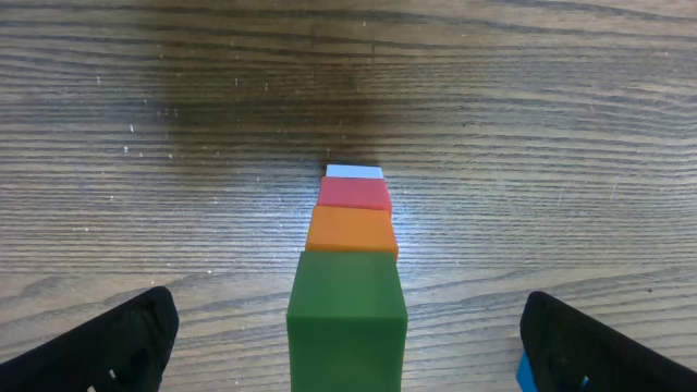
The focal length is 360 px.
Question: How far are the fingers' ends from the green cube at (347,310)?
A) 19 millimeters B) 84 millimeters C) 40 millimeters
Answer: A)

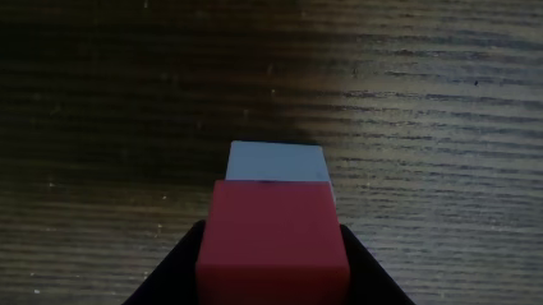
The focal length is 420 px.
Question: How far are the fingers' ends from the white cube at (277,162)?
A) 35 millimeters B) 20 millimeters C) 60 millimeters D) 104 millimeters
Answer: B)

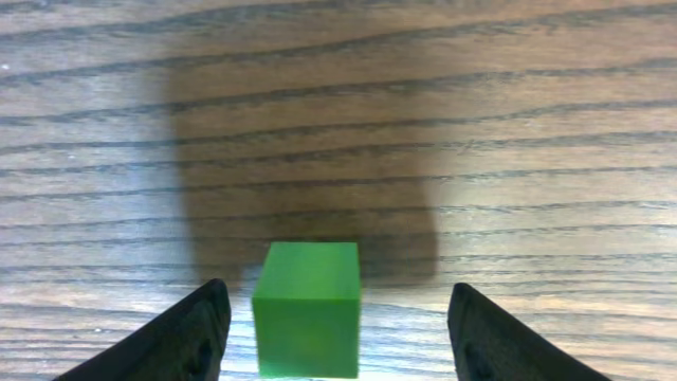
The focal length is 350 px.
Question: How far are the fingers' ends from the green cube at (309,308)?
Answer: 18 millimeters

